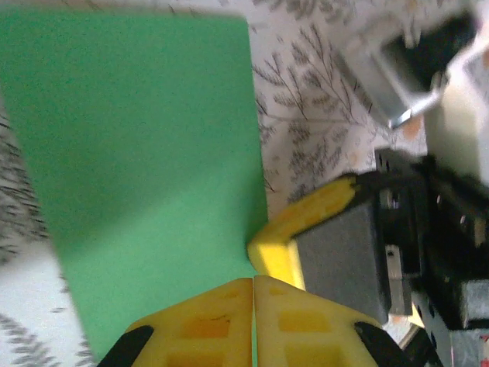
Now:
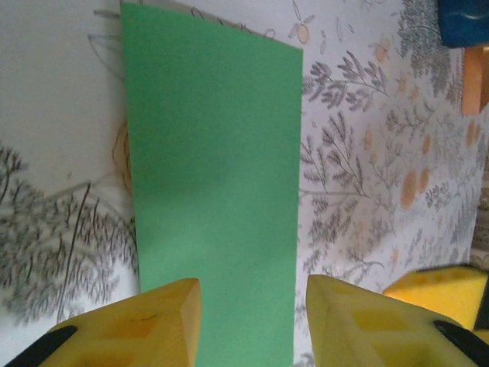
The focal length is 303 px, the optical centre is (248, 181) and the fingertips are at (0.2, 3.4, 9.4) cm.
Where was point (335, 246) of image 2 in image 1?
[324, 179]
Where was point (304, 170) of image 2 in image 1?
[274, 93]
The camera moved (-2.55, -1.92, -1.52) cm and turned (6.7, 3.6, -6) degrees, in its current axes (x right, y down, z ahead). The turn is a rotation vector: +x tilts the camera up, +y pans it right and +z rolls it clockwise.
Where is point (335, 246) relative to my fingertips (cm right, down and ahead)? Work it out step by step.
Match in image 1: (324, 179)
Lens distortion: small
With the camera's turn undone = (324, 179) rotated by (-6.7, -3.6, 6) degrees = (303, 221)
Parallax in x = 303 - 335 = -32 px
Pixels from centre = 303 - 248 = 55 px
Depth = (focal length * move right - pixels from centre * move ahead) / parallax = (303 * (-2.55) - 55 * (-1.52)) / (-32) = (-772.65 - (-83.6)) / (-32) = -689.05 / (-32) = 21.5 cm
Right of the camera = (x - centre x) * depth / focal length = (335 - 248) * 21.5 / 303 = 6.2 cm
Down from the camera = (y - centre y) * depth / focal length = (246 - 181) * 21.5 / 303 = 4.6 cm
Offset = (right, down, depth) - fingertips = (6.2, 4.6, 21.5) - (0.2, 3.4, 9.4) = (6.0, 1.2, 12.1) cm
If I closed now, would that point be between the fingertips? no
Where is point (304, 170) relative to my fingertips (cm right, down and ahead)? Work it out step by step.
Match in image 1: (274, 93)
Lens distortion: small
With the camera's turn undone = (274, 93) rotated by (-6.7, -3.6, 6) degrees = (261, 133)
Parallax in x = 261 - 304 = -43 px
Pixels from centre = 261 - 248 = 13 px
Depth = (focal length * move right - pixels from centre * move ahead) / parallax = (303 * (-2.55) - 13 * (-1.52)) / (-43) = (-772.65 - (-19.76)) / (-43) = -752.89 / (-43) = 17.5 cm
Right of the camera = (x - centre x) * depth / focal length = (304 - 248) * 17.5 / 303 = 3.2 cm
Down from the camera = (y - centre y) * depth / focal length = (170 - 181) * 17.5 / 303 = -0.6 cm
Offset = (right, down, depth) - fingertips = (3.2, -0.6, 17.5) - (0.2, 3.4, 9.4) = (3.0, -4.0, 8.1) cm
If I closed now, would that point be between the fingertips? no
